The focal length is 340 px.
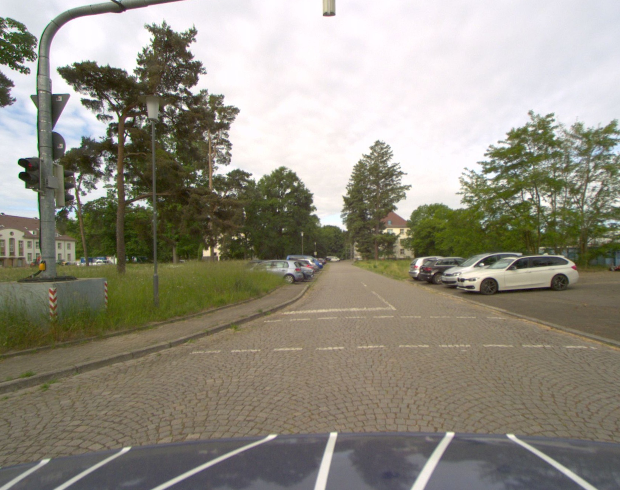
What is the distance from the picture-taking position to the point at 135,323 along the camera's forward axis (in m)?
7.98

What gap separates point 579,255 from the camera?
75.1ft

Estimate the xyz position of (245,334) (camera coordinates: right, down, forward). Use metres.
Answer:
(-1.47, 2.11, 8.12)

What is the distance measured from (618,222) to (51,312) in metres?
25.9

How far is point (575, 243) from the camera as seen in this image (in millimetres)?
23355

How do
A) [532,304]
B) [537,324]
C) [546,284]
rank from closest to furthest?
[537,324], [532,304], [546,284]

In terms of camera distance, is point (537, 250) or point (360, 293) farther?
point (537, 250)

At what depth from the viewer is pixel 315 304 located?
41.0 ft

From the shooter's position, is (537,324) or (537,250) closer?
(537,324)

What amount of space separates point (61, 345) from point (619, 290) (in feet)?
58.3

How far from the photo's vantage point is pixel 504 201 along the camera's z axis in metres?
20.8

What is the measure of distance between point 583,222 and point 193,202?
23.3m

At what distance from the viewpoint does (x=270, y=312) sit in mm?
10504

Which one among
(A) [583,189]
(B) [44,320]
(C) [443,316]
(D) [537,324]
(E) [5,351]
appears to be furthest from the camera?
(A) [583,189]

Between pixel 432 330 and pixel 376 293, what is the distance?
25.8 feet

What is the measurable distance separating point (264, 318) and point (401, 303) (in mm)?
5021

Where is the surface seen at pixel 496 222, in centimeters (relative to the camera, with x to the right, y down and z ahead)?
(1185, -142, 2110)

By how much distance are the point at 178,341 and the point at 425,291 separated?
13.0m

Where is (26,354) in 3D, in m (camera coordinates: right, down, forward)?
(-4.63, 1.82, 5.96)

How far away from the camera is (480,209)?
21832mm

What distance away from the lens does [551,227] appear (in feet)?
74.2

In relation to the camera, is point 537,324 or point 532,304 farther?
point 532,304

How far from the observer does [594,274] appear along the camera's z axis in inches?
793
